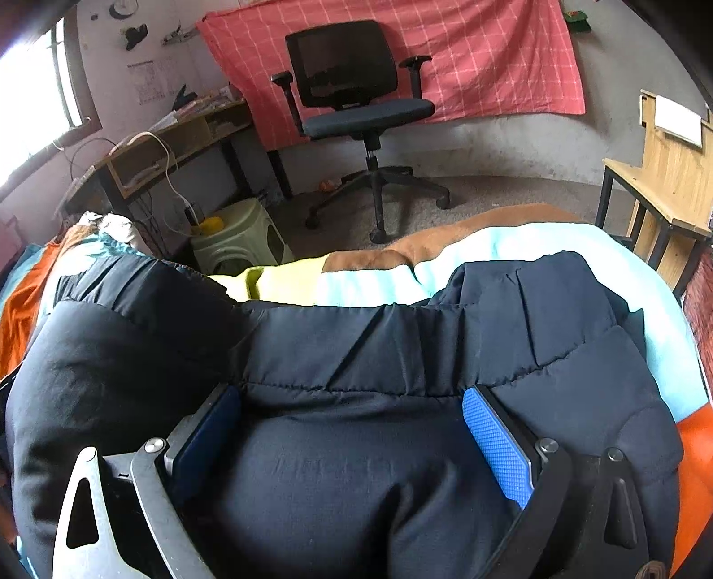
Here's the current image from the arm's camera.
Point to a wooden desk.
(177, 142)
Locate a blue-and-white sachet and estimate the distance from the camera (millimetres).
No blue-and-white sachet visible.
